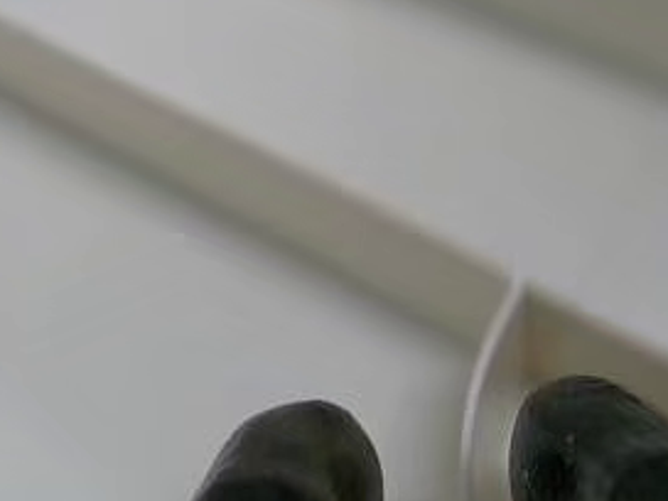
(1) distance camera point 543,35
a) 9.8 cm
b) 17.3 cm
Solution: b
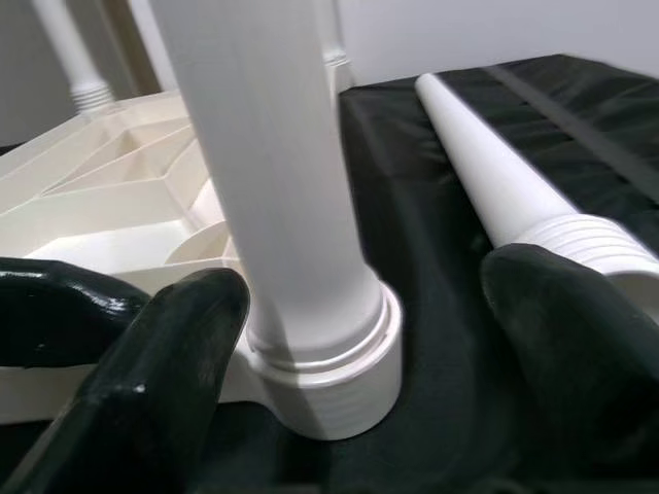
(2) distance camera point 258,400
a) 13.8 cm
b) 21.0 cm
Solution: a
